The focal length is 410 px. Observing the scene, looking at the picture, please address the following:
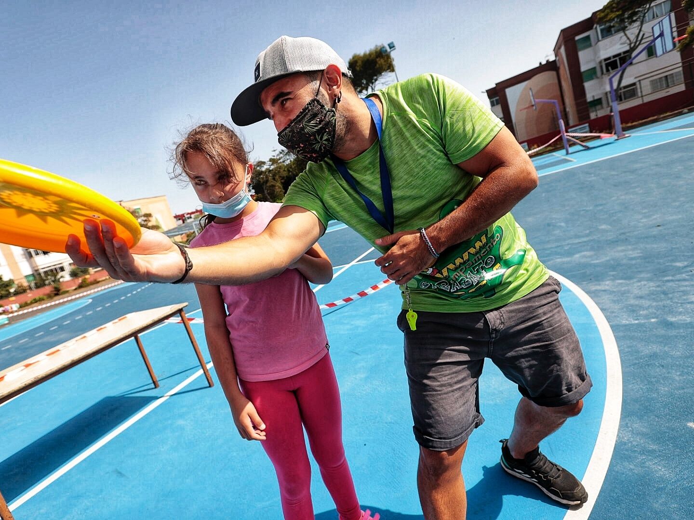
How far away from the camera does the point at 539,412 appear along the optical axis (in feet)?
7.74

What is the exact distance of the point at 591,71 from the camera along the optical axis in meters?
42.9

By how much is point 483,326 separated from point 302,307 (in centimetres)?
95

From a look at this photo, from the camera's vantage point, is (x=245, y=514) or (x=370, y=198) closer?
(x=370, y=198)

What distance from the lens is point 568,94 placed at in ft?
151

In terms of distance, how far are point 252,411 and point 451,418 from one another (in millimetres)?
976

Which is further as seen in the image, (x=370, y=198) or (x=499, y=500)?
(x=499, y=500)

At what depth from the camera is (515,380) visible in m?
2.28

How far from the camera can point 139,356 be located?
7926 millimetres

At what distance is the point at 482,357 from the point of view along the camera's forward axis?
217 centimetres

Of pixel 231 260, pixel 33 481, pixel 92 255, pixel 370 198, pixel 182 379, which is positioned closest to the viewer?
pixel 92 255

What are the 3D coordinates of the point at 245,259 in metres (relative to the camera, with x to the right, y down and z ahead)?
(-0.42, 0.00, 1.67)

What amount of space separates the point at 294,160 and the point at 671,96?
3601cm

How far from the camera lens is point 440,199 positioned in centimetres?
204

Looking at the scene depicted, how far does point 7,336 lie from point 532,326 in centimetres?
2245

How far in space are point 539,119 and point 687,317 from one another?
5102cm

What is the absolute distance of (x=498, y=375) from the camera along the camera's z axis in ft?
13.2

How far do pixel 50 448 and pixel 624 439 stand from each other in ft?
19.4

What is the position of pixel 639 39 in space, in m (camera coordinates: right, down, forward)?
(27.60, -20.82, 39.24)

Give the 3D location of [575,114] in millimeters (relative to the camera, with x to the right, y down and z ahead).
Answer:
(25205, -16086, 45809)

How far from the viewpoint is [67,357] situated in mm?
4408

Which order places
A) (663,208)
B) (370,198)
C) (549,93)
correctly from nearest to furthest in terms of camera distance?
(370,198) < (663,208) < (549,93)

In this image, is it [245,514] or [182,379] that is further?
[182,379]
